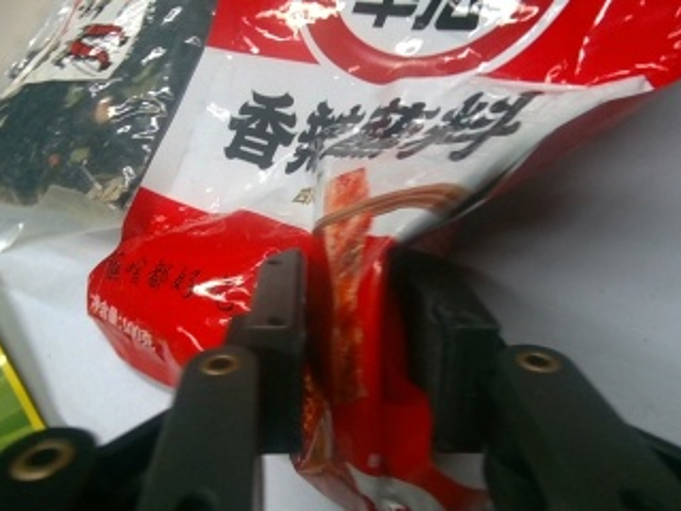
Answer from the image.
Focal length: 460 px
The point at (601, 331) appears at a camera distance of 10.5cm.
Weighing the point at (503, 177) against the point at (577, 294) for camera distance, the nearer is the point at (503, 177).
The point at (13, 56) lies at a distance from the point at (577, 294) of about 38.2cm.
The nearer to the camera, of the point at (13, 56) and the point at (271, 463), is the point at (271, 463).
From the viewpoint of this photo, the point at (622, 314) is 10.5cm away.
The distance from the camera to the point at (654, 358) comes out to 10.0cm.
